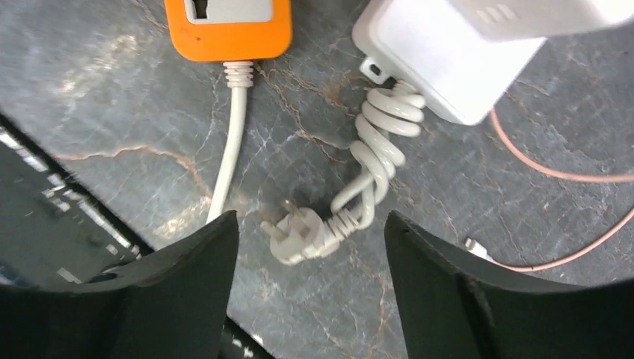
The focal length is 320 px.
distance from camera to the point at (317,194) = 19.5 cm
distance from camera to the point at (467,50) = 15.1 cm
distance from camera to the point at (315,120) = 18.0 cm
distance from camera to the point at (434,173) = 20.6 cm
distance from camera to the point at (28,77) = 14.8 cm
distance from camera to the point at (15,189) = 16.3 cm
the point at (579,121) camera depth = 21.4 cm
